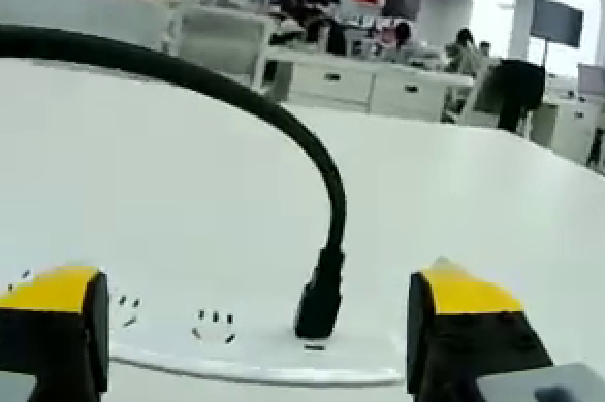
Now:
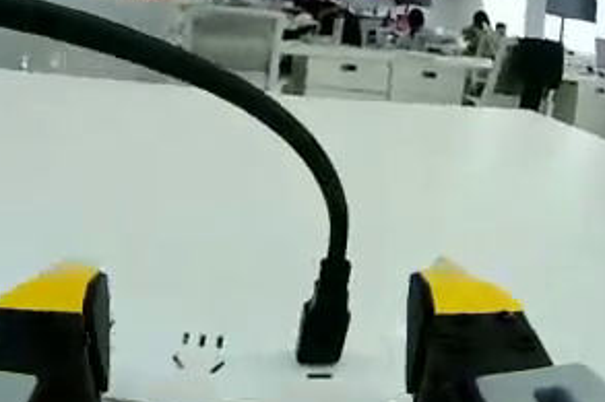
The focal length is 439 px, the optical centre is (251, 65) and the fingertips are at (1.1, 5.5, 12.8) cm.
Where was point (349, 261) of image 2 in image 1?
[343, 251]
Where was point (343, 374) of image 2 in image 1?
[335, 347]
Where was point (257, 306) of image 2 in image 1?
[257, 288]
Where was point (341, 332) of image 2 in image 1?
[334, 311]
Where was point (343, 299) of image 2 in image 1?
[337, 284]
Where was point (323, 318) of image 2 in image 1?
[319, 299]
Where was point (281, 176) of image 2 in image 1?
[280, 173]
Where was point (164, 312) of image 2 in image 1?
[180, 292]
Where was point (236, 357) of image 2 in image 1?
[244, 331]
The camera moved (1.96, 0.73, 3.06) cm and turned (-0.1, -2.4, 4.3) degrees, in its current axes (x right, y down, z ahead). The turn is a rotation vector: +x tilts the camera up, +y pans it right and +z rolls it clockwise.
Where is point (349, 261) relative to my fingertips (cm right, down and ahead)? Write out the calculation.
In image 1: (343, 251)
Lens distortion: too large to triangulate
Estimated depth: about 13.9 cm
Right of the camera: about 3.4 cm
Down from the camera: about 6.8 cm
From the fingertips = (right, down, depth) - fingertips = (3.4, 6.8, 13.9) - (1.1, 5.5, 12.8) = (2.3, 1.3, 1.1) cm
If I closed now, would that point be between the fingertips? maybe
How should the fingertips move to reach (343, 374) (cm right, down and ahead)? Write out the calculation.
In image 1: (335, 347)
Lens distortion: too large to triangulate
Estimated depth: about 13.5 cm
Right of the camera: about 3.5 cm
Down from the camera: about 11.9 cm
From the fingertips = (right, down, depth) - fingertips = (3.5, 11.9, 13.5) - (1.1, 5.5, 12.8) = (2.4, 6.4, 0.7) cm
If I closed now, would that point be between the fingertips? no
